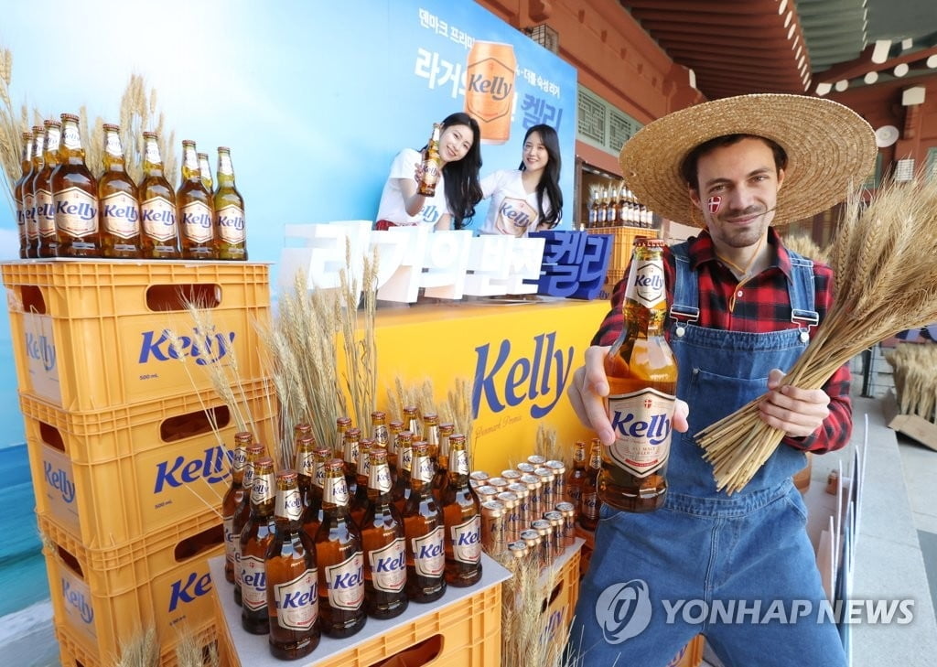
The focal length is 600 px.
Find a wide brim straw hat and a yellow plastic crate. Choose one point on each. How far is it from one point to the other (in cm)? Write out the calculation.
Wide brim straw hat: at (774, 118), depth ≈ 101.3 cm
Yellow plastic crate: at (134, 464), depth ≈ 100.5 cm
Offset in the image plane ≈ 122.4 cm
Depth offset = 101.3 - 100.5 = 0.8 cm
Distance = √(offset in the image plane² + depth offset²) = √(122.4² + 0.8²) = 122.4 cm
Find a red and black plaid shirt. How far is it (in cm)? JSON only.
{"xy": [751, 317], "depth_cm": 102.4}
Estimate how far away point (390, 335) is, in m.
1.218
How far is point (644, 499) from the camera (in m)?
0.874
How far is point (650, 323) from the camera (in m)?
0.878
